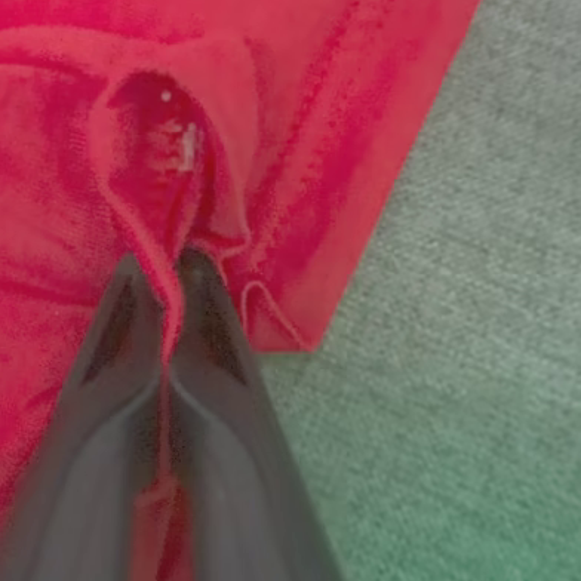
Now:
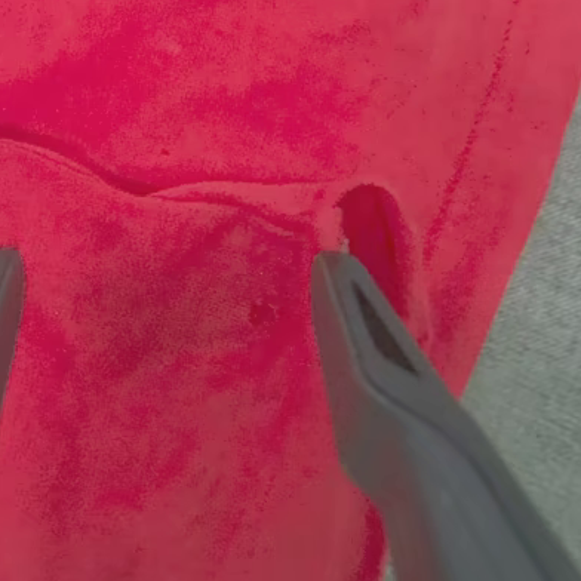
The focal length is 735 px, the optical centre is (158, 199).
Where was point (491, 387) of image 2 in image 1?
[412, 241]
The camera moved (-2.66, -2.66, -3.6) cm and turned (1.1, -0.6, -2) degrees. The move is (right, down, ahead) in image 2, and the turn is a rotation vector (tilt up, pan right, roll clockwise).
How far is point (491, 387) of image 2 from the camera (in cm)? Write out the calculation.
Same point in image 1: (412, 241)
Lens distortion: small
Corrected for the turn = (412, 241) rotated by (-1.1, 0.6, 2) degrees = (419, 264)
Disparity in y = 264 - 387 = -123 px
Pixels from centre = 264 - 199 = 65 px
Depth = (focal length × move down - pixels from centre × move ahead) / disparity = (735 × (-2.66) - 65 × (-3.6)) / (-123) = (-1955.1 - (-234)) / (-123) = -1721.1 / (-123) = 14.0 cm
